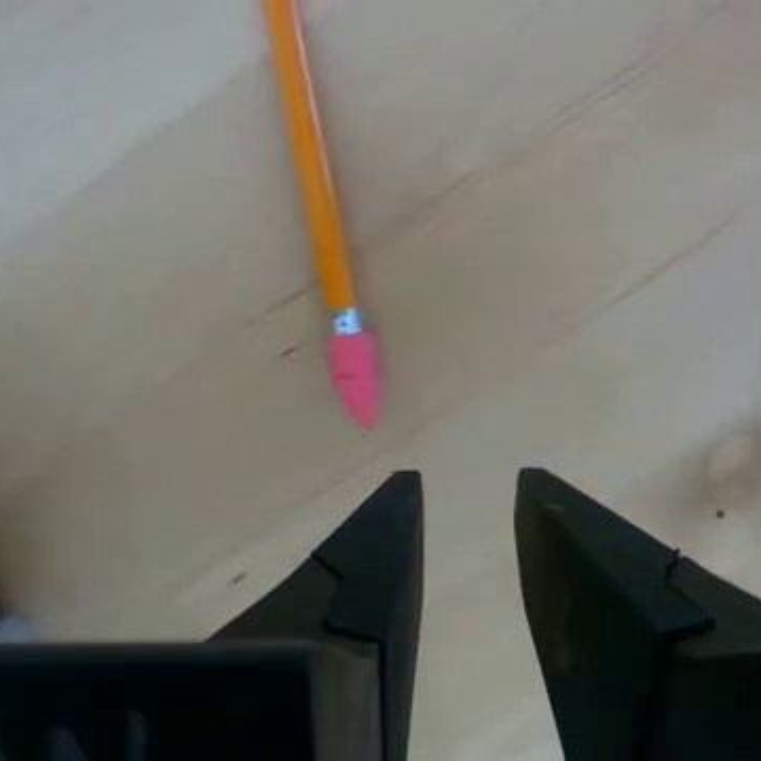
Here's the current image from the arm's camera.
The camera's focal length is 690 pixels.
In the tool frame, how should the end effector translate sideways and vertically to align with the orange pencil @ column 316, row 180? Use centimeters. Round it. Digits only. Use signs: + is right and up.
(-3, 5)

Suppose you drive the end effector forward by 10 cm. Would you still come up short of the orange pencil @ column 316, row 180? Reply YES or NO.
NO

